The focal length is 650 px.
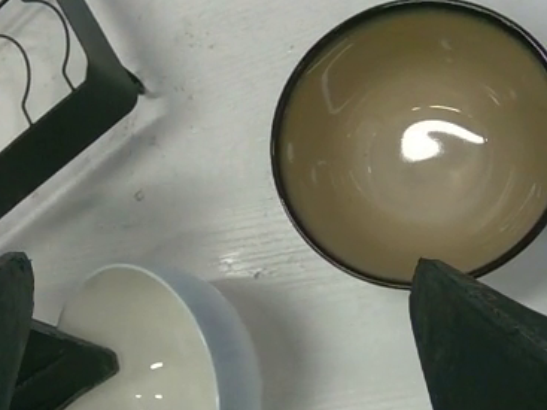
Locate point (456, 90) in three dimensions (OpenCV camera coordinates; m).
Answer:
(0.086, -0.054, 0.308)

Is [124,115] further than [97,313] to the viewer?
Yes

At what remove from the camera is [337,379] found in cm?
33.7

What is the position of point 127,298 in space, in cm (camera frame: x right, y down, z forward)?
(-7.5, 4.8, 32.8)

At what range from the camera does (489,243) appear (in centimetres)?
27.4

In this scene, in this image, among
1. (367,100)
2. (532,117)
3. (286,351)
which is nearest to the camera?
(532,117)

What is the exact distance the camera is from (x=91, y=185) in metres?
0.400

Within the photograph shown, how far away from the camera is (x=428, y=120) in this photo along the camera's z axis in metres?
0.325

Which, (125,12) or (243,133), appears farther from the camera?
(125,12)

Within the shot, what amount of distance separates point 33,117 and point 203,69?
0.126 m

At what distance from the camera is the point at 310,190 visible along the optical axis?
0.297 meters

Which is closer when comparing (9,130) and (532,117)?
(532,117)

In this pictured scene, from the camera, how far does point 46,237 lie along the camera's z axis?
0.405 metres

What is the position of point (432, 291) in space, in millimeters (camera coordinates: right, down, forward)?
(32, 17, 132)

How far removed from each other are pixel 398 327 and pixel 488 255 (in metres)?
0.081

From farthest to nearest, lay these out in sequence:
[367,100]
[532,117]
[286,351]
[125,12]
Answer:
[125,12], [286,351], [367,100], [532,117]

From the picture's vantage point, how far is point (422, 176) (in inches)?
12.80

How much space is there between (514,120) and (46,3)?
11.53 inches

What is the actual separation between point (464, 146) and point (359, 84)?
60 mm

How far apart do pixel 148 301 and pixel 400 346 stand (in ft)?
0.423

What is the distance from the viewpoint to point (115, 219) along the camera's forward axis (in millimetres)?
391

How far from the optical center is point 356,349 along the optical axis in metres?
0.336

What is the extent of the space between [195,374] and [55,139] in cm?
14.8
